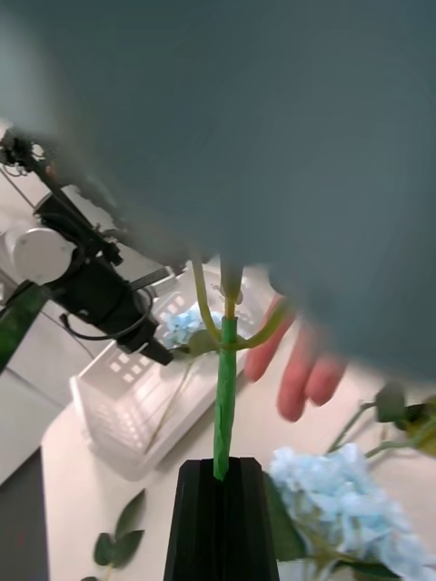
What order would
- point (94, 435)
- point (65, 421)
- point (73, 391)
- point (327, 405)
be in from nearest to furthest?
1. point (327, 405)
2. point (94, 435)
3. point (73, 391)
4. point (65, 421)

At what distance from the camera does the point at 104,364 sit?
759mm

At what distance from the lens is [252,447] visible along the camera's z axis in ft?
1.629

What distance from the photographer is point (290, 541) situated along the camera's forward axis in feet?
1.003

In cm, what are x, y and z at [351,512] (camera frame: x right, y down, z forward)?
(11.0, 17.7, 28.3)

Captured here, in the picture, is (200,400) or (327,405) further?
(200,400)

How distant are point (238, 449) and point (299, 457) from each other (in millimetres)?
167

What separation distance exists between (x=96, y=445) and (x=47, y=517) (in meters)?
0.259

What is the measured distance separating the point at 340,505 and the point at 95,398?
544mm

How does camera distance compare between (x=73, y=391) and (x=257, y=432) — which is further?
(x=73, y=391)

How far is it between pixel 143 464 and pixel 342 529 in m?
0.349

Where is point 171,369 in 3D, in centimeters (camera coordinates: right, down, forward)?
(-8.7, 16.0, 74.0)

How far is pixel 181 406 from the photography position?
63.7cm

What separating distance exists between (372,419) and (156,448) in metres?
0.321

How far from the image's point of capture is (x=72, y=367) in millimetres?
2110

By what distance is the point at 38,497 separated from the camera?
6.727ft

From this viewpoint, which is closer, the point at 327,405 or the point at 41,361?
the point at 327,405

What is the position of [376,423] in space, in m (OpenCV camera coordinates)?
(0.191, 0.155, 0.415)

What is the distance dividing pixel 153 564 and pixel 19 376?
1703 millimetres

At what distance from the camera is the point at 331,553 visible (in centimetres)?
30.7

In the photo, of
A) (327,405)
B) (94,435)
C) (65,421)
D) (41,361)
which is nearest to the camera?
(327,405)

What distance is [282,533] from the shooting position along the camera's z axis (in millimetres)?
310

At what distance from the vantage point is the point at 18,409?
2.031 metres
